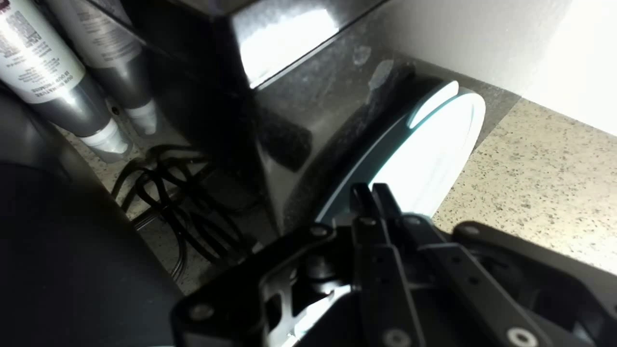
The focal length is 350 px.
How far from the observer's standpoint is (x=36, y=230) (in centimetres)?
16.5

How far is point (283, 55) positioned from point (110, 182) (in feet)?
1.20

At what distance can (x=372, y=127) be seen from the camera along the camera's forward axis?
0.618 ft

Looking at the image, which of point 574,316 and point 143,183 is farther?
point 143,183

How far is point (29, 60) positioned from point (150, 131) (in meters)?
0.12

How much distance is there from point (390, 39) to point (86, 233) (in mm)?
183

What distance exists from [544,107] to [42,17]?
25.83 inches

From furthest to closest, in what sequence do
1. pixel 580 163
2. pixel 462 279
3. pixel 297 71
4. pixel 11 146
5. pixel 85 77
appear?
pixel 580 163 → pixel 85 77 → pixel 11 146 → pixel 297 71 → pixel 462 279

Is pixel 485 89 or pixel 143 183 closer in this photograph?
pixel 485 89

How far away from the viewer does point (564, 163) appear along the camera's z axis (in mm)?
500

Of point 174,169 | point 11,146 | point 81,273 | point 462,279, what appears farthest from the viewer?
point 174,169

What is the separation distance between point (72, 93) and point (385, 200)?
0.27 meters

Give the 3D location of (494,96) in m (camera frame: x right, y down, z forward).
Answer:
(0.194, -0.081, 0.372)

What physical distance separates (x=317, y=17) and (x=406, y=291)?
0.09 metres

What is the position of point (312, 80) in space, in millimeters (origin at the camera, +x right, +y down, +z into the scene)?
(1, -34, 129)

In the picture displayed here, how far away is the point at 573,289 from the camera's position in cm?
9.6

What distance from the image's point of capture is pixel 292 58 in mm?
116

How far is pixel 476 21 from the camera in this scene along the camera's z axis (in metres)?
0.22

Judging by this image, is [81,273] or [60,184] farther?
[60,184]

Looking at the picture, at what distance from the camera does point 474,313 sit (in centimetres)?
7.9

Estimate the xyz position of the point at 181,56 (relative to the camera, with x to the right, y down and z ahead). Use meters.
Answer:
(-0.043, -0.039, 0.118)

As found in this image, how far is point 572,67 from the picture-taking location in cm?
51.6

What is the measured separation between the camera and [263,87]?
0.11 meters
